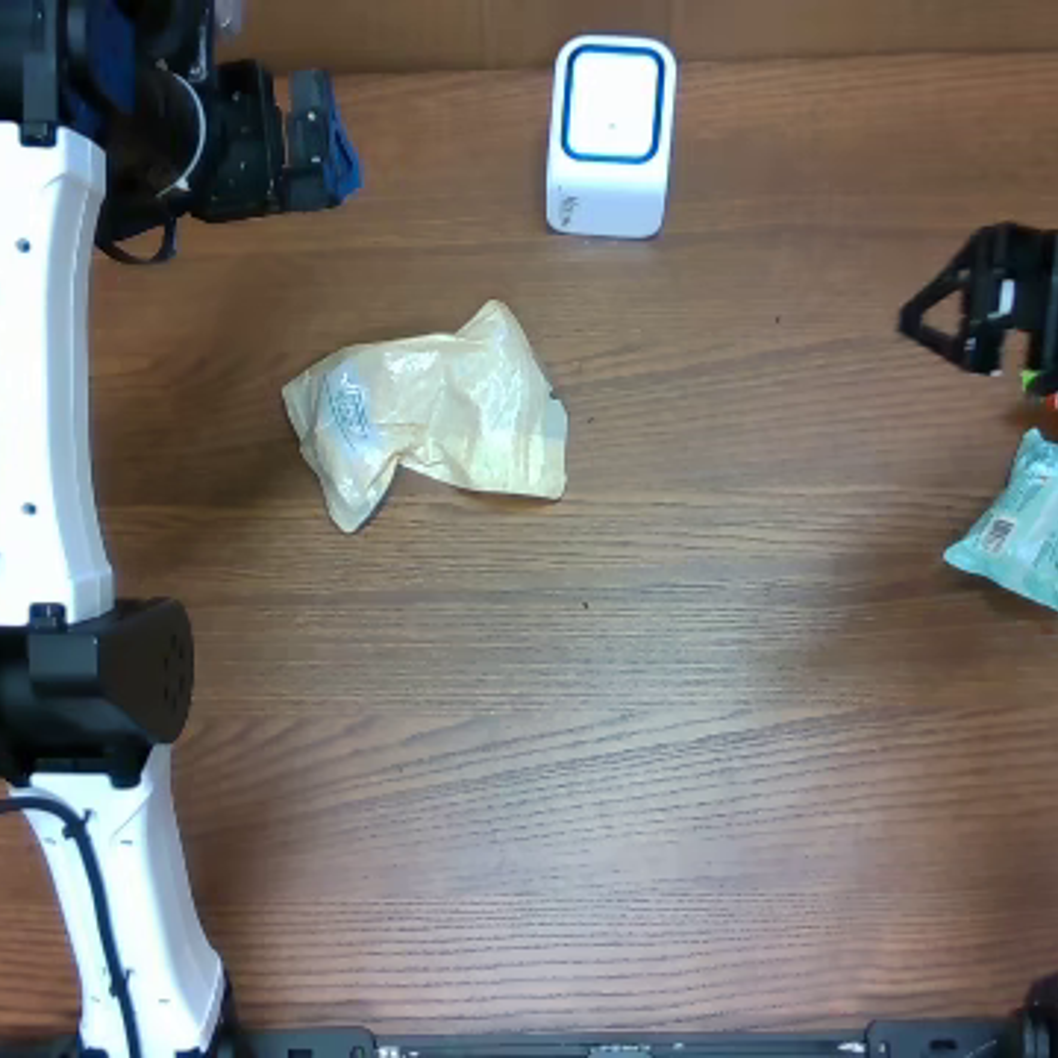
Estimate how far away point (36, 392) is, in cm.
47.7
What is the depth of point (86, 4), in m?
0.47
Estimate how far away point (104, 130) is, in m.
0.51
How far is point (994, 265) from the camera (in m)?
0.61
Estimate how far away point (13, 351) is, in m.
0.47
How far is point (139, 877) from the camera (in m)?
0.61
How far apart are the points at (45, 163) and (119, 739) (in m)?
0.23
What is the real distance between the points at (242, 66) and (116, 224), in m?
0.10
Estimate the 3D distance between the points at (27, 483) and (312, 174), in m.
0.24
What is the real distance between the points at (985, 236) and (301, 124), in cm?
32.5
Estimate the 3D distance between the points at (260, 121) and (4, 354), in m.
0.21
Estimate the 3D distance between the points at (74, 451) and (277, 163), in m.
0.20
